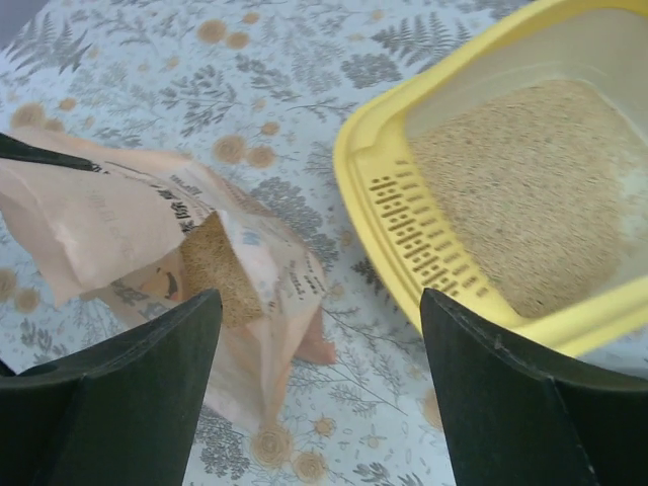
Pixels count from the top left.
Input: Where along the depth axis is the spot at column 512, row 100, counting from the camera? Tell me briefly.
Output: Somewhere near 448 millimeters.
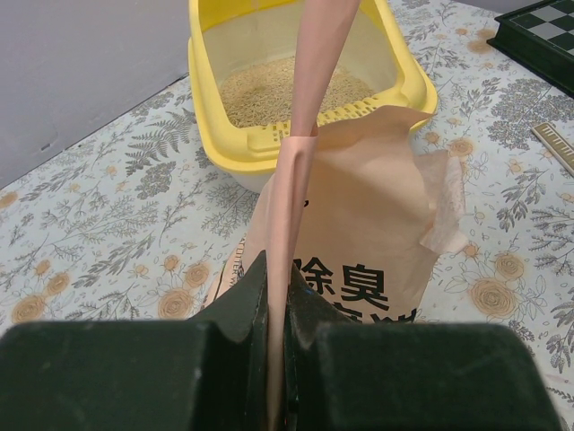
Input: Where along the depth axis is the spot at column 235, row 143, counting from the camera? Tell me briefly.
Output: Somewhere near 374 millimeters.
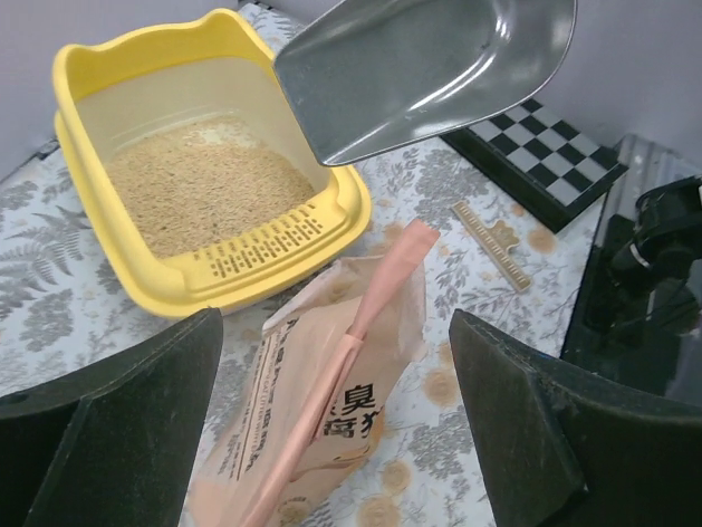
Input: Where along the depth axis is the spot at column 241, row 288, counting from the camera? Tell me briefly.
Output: Somewhere near 421 millimeters.
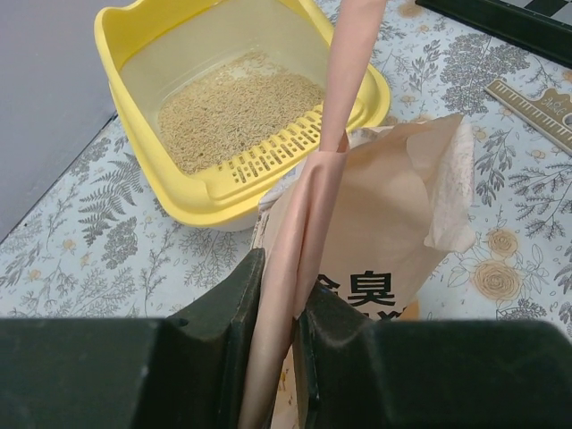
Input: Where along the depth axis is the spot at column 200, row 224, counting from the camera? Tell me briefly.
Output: Somewhere near 345 millimeters.
